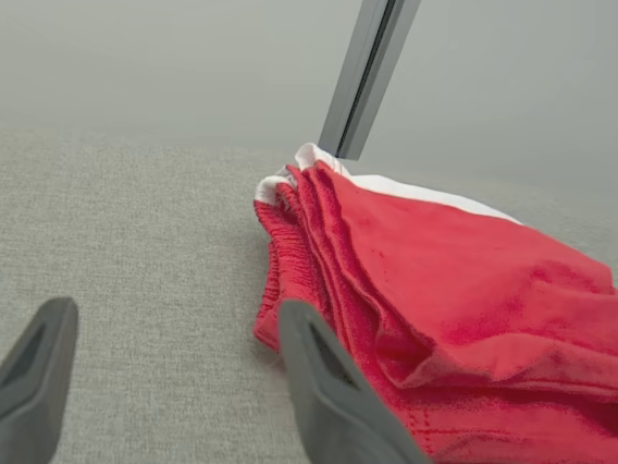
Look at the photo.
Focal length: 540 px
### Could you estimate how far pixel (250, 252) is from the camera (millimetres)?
Approximately 272 mm

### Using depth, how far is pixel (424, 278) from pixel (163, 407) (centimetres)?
Approximately 12 cm

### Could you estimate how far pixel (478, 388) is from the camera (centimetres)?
Approximately 18 cm

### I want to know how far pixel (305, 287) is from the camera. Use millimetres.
Approximately 215 mm

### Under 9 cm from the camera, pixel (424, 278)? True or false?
False

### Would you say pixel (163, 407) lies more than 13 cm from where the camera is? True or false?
True

